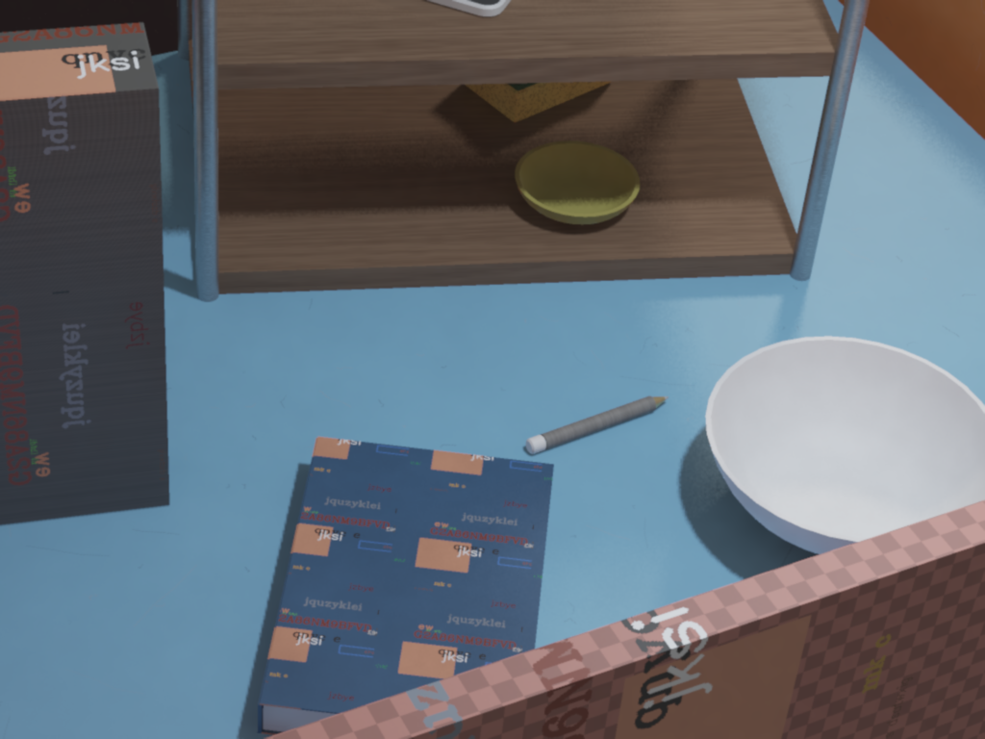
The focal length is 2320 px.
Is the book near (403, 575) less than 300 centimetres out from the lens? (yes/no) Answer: Yes.
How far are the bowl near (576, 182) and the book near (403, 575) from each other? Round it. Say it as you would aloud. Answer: Thirty-eight centimetres.
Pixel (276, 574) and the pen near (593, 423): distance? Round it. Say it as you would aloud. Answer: Twenty-two centimetres.
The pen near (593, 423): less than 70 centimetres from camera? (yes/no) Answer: No.
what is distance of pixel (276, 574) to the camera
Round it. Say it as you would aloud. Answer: One hundred twenty-six centimetres.
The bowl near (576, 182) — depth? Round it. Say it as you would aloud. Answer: One hundred fifty-one centimetres.
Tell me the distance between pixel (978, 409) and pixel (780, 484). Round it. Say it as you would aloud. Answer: Twelve centimetres.
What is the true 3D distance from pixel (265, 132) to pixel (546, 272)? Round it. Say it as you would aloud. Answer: Twenty-two centimetres.
